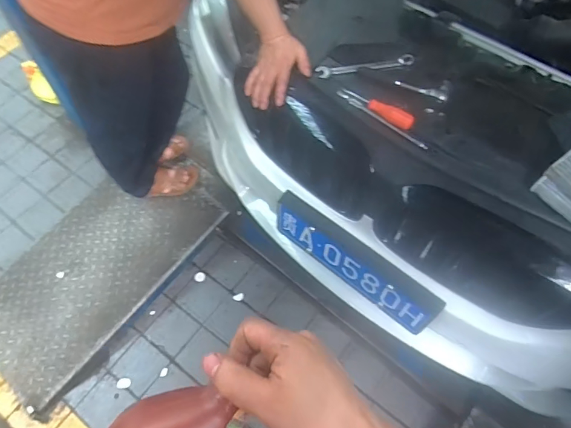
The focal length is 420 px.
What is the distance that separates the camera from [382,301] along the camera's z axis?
102.2cm

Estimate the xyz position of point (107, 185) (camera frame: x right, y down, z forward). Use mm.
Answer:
(-694, -112, 1653)

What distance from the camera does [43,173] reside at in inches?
73.70

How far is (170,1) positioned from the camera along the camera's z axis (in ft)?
3.068

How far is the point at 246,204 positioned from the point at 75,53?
59.8 cm

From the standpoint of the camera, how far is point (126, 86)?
3.416 feet

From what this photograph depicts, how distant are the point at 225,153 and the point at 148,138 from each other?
0.279m

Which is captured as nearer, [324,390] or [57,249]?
[324,390]

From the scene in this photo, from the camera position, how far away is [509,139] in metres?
0.788

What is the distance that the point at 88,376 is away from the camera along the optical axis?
1.436 m

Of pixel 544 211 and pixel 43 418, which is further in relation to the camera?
pixel 43 418

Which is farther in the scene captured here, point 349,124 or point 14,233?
point 14,233

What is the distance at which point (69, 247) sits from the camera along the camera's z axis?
160.0cm

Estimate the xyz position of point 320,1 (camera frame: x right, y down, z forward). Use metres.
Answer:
(0.085, -0.510, 1.017)

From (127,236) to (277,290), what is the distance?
602 mm

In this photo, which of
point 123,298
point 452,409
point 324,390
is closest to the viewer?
point 324,390

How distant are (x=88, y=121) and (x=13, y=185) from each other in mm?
994

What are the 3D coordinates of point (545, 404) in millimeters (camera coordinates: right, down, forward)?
(773, 566, 1262)

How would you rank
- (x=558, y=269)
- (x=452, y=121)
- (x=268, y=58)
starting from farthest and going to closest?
(x=268, y=58) → (x=452, y=121) → (x=558, y=269)

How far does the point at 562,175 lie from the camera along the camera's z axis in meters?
0.713

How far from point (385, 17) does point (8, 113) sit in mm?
1896

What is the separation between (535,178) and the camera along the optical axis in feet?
2.430

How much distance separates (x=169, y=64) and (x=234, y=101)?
234 millimetres
